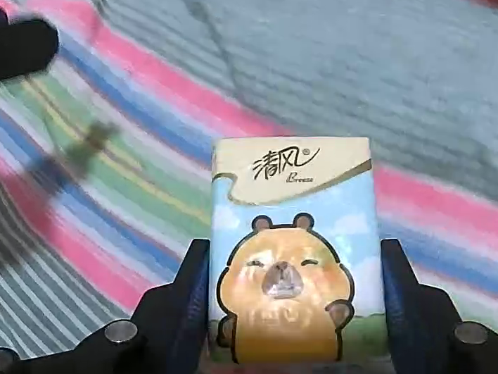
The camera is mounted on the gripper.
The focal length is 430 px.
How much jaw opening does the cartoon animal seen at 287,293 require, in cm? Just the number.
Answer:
3.3
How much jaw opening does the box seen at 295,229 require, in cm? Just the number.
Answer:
4.2
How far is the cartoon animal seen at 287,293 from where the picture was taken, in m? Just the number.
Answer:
0.099
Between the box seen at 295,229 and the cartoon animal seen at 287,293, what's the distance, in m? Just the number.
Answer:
0.016
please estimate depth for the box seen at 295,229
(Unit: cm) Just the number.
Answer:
10.7
